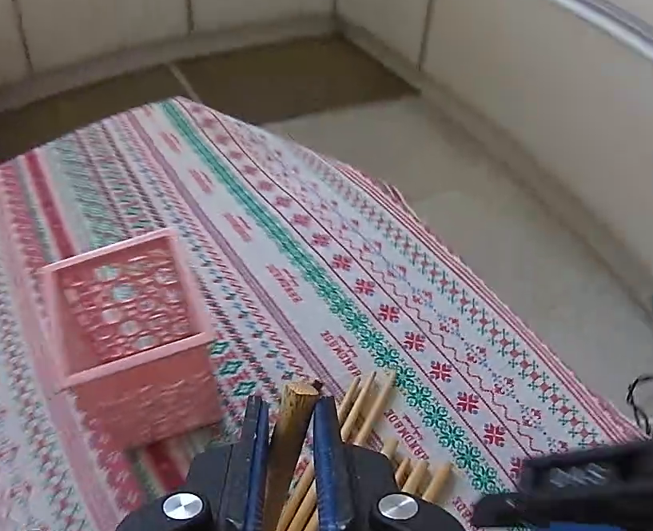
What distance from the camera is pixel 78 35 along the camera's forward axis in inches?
37.81

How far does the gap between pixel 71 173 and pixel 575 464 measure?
0.445 m

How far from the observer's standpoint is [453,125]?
1.048m

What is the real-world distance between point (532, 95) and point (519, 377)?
2.122 ft

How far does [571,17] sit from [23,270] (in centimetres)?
80.5

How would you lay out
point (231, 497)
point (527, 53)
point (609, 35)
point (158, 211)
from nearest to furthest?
point (231, 497), point (158, 211), point (609, 35), point (527, 53)

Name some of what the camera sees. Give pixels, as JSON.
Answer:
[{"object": "pink perforated basket", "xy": [130, 332]}]

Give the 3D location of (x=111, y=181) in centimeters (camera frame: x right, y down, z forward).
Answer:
(-19.2, -7.8, 40.9)

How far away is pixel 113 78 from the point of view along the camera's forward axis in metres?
1.086

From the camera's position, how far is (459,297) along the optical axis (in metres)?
0.356

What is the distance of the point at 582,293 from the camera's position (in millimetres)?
739

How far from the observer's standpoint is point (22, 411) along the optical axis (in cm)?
25.9

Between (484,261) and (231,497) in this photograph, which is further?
(484,261)

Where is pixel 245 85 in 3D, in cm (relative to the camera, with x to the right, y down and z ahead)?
(-18.4, -42.5, 109.5)

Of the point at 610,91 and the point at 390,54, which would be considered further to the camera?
the point at 390,54

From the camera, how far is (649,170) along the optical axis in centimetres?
61.5

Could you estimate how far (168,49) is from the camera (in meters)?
1.116

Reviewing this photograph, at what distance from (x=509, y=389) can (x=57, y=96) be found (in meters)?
1.163
